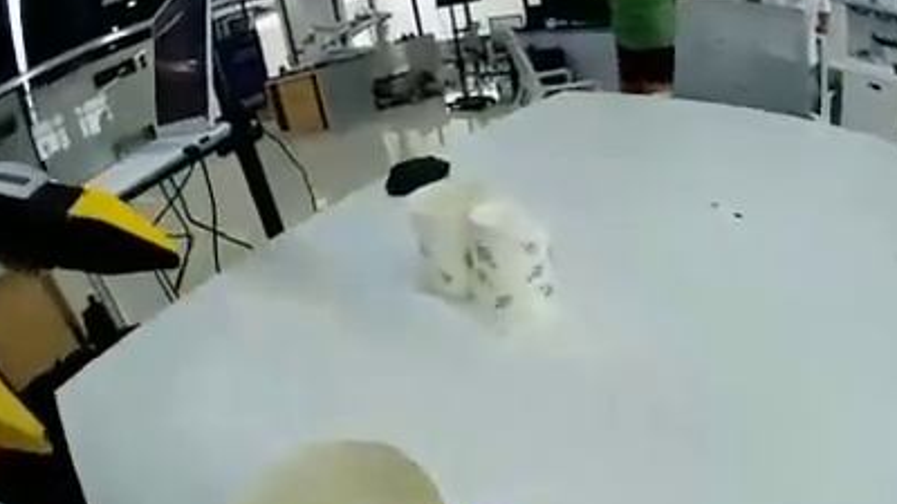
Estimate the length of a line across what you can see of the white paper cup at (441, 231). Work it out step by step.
Physical size ~ 9.7 cm
Edges: (433, 291), (448, 181)
Size in pixels = sqrt((448 - 433)**2 + (291 - 181)**2) = 111 px
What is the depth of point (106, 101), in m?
4.116
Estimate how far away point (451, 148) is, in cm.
79.6
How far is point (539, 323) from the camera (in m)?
0.354
